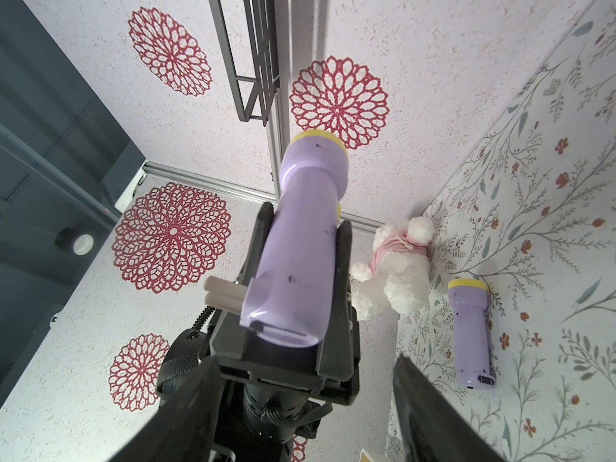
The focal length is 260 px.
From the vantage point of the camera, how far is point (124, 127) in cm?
78.4

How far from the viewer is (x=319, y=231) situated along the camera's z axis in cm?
12.3

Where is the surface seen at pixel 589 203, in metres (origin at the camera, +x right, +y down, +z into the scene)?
(0.259, -0.023, 0.238)

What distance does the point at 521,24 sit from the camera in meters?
0.349

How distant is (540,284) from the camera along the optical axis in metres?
0.271

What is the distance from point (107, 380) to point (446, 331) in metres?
0.829

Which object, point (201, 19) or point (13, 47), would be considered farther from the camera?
point (13, 47)

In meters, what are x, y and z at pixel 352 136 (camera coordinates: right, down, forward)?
(0.102, -0.201, 0.586)

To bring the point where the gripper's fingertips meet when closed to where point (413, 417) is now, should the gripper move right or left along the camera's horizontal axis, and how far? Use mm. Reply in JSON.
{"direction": "right", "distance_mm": 32}

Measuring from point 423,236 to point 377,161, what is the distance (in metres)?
0.203

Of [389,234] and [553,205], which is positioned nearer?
[553,205]

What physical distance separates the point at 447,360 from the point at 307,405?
0.323 meters

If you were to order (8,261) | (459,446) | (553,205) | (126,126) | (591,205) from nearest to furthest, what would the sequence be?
1. (459,446)
2. (591,205)
3. (553,205)
4. (126,126)
5. (8,261)

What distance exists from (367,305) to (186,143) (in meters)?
0.671

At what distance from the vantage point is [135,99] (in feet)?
2.196

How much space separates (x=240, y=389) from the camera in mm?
223

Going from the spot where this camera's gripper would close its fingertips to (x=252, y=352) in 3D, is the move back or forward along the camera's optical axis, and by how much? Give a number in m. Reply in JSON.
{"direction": "forward", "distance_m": 0.048}

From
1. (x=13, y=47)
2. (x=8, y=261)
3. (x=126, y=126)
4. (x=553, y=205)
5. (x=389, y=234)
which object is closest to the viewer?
(x=553, y=205)

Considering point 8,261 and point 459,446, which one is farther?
point 8,261

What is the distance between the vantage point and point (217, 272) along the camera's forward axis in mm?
807

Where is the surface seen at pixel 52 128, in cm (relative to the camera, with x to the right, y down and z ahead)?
(-237.5, -89.1, 236.8)

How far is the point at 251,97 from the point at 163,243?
579 millimetres

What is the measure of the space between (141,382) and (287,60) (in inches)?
31.83

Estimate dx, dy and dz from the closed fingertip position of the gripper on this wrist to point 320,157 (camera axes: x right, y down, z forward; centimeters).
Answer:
(0.7, -8.9, 5.5)

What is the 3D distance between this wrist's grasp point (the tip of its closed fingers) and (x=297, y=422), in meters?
0.127

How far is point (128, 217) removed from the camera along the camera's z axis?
34.41 inches

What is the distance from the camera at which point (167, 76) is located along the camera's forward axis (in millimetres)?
578
